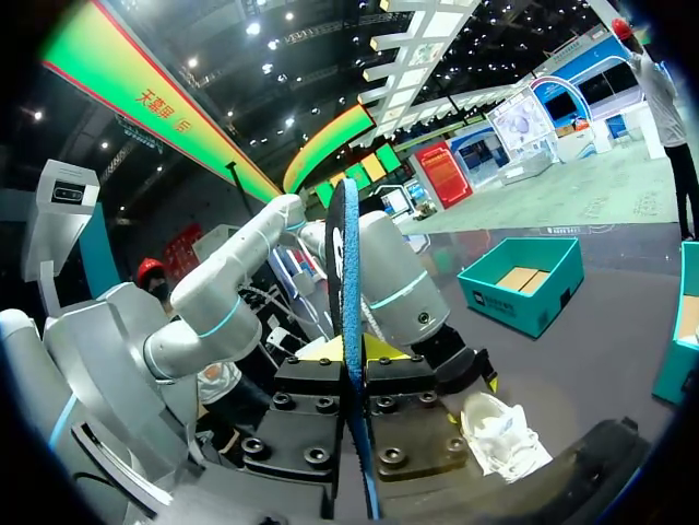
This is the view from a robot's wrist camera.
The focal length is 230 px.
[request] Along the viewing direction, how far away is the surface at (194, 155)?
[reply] 480.6 centimetres
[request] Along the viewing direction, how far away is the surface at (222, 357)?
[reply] 34.7 centimetres
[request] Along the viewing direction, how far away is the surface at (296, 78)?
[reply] 479.5 centimetres
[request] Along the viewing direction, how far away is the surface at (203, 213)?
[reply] 627.1 centimetres
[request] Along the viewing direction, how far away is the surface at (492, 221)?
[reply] 377.4 centimetres
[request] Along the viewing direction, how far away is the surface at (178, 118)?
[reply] 358.1 centimetres
